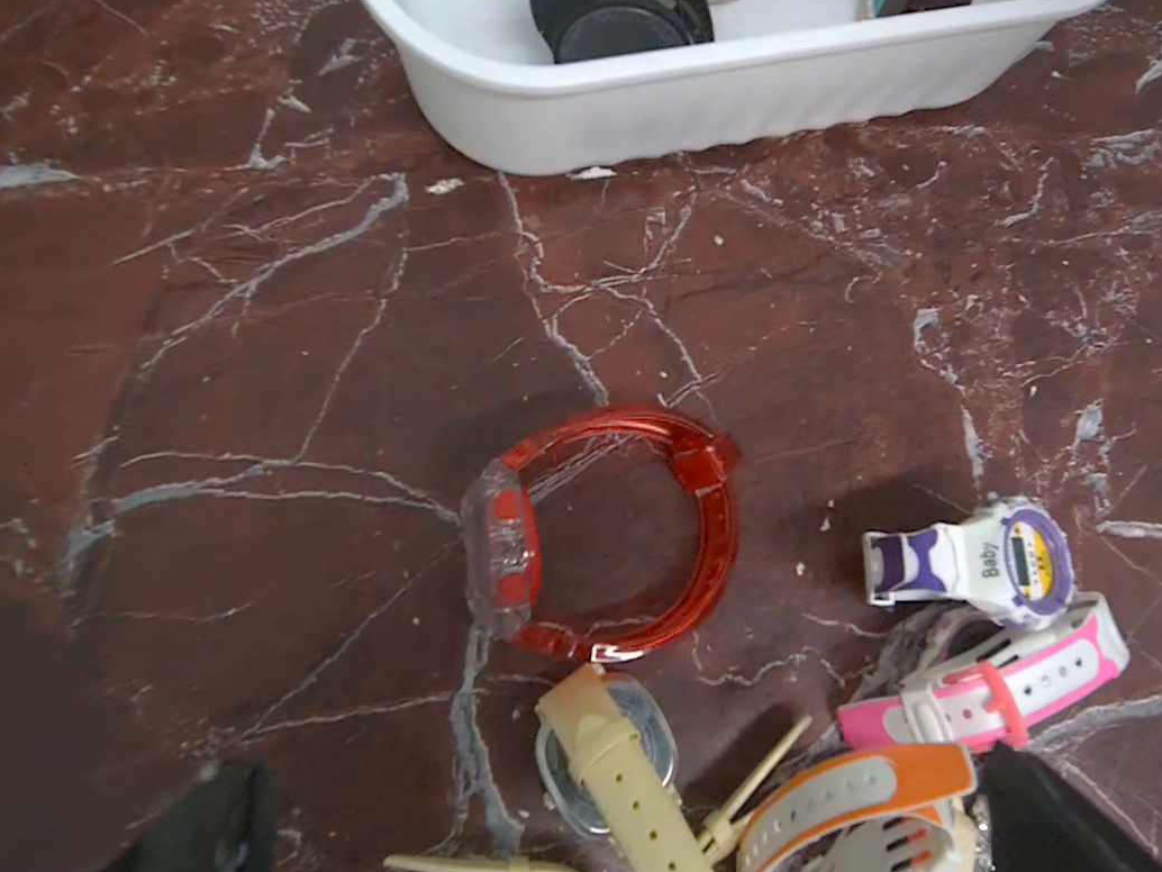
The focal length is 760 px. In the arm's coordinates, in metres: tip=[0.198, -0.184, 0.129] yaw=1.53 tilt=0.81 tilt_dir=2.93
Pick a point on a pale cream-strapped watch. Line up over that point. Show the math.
Pale cream-strapped watch: at (624, 764)
Going straight down, the gripper lands at: (555, 712)
Error right in the picture: about 0.015 m
Error up in the picture: about -0.009 m
Picture right, in the arm's axes = (cos(yaw), sin(yaw)) = (cos(1.53), sin(1.53)) = (0.041, 0.999)
Picture up, in the arm's axes = (-sin(yaw), cos(yaw)) = (-0.999, 0.041)
Move = error right * picture right + error up * picture up = 0.015 * (0.041, 0.999) + (-0.009) * (-0.999, 0.041) = (0.010, 0.015) m
New position = tip + move = (0.198, -0.184) + (0.010, 0.015) = (0.208, -0.169) m
Length of the move = sqrt(0.010^2 + 0.015^2) = 0.018 m
Lined up already (within 0.02 m)? 0.018 < 0.02, so yes
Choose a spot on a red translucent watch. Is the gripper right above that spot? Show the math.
Red translucent watch: at (611, 543)
Going straight down, the gripper lands at: (555, 712)
Error right in the picture: about 0.016 m
Error up in the picture: about 0.042 m
Picture right, in the arm's axes = (cos(yaw), sin(yaw)) = (cos(1.53), sin(1.53)) = (0.041, 0.999)
Picture up, in the arm's axes = (-sin(yaw), cos(yaw)) = (-0.999, 0.041)
Move = error right * picture right + error up * picture up = 0.016 * (0.041, 0.999) + 0.042 * (-0.999, 0.041) = (-0.041, 0.018) m
New position = tip + move = (0.198, -0.184) + (-0.041, 0.018) = (0.157, -0.166) m
Length of the move = sqrt((-0.041)^2 + 0.018^2) = 0.045 m
Lined up (within 0.02 m)? 0.045 >= 0.02, so no
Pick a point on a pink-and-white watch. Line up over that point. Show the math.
Pink-and-white watch: at (998, 681)
Going straight down, the gripper lands at: (555, 712)
Error right in the picture: about 0.108 m
Error up in the picture: about 0.007 m
Picture right, in the arm's axes = (cos(yaw), sin(yaw)) = (cos(1.53), sin(1.53)) = (0.041, 0.999)
Picture up, in the arm's axes = (-sin(yaw), cos(yaw)) = (-0.999, 0.041)
Move = error right * picture right + error up * picture up = 0.108 * (0.041, 0.999) + 0.007 * (-0.999, 0.041) = (-0.003, 0.108) m
New position = tip + move = (0.198, -0.184) + (-0.003, 0.108) = (0.195, -0.076) m
Length of the move = sqrt((-0.003)^2 + 0.108^2) = 0.108 m
Lined up already (within 0.02 m)? 0.108 >= 0.02, so no
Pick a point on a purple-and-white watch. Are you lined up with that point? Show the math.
Purple-and-white watch: at (998, 559)
Going straight down, the gripper lands at: (555, 712)
Error right in the picture: about 0.114 m
Error up in the picture: about 0.036 m
Picture right, in the arm's axes = (cos(yaw), sin(yaw)) = (cos(1.53), sin(1.53)) = (0.041, 0.999)
Picture up, in the arm's axes = (-sin(yaw), cos(yaw)) = (-0.999, 0.041)
Move = error right * picture right + error up * picture up = 0.114 * (0.041, 0.999) + 0.036 * (-0.999, 0.041) = (-0.031, 0.115) m
New position = tip + move = (0.198, -0.184) + (-0.031, 0.115) = (0.167, -0.069) m
Length of the move = sqrt((-0.031)^2 + 0.115^2) = 0.119 m
Lined up (within 0.02 m)? 0.119 >= 0.02, so no
